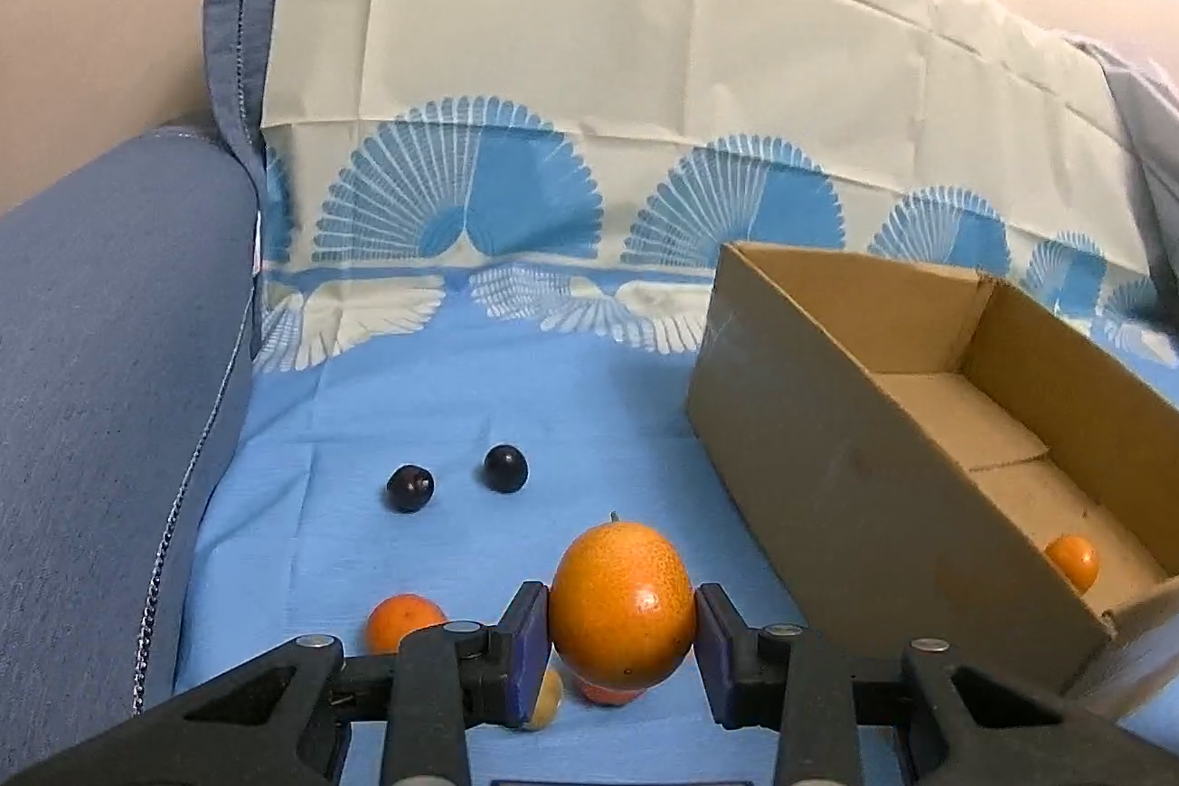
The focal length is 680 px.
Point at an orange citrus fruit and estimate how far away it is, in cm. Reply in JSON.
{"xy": [622, 601], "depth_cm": 13.7}
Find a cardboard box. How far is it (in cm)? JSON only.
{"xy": [903, 430], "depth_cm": 27.9}
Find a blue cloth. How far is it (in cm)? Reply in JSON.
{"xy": [84, 373], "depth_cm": 20.9}
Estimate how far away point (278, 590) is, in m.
0.300
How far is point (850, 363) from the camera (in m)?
0.313
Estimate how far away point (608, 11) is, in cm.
55.0
